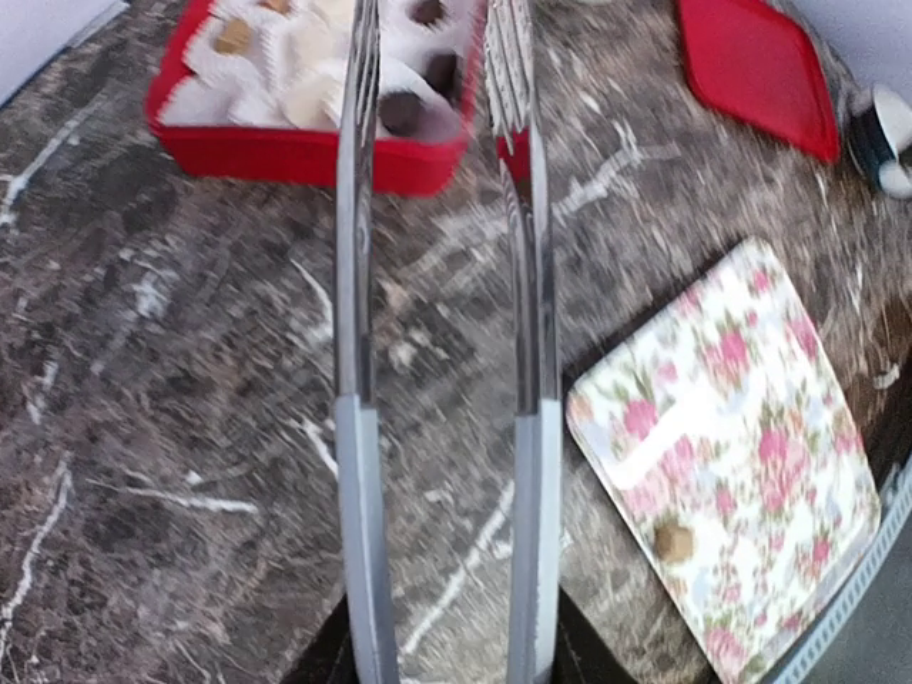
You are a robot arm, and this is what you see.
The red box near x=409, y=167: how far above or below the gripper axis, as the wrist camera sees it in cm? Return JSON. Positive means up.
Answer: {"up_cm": 7.2}
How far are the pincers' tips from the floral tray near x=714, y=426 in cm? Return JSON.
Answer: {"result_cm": 27.1}
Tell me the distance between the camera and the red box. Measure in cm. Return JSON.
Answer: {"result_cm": 24.9}
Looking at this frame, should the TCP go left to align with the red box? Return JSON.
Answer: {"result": true}
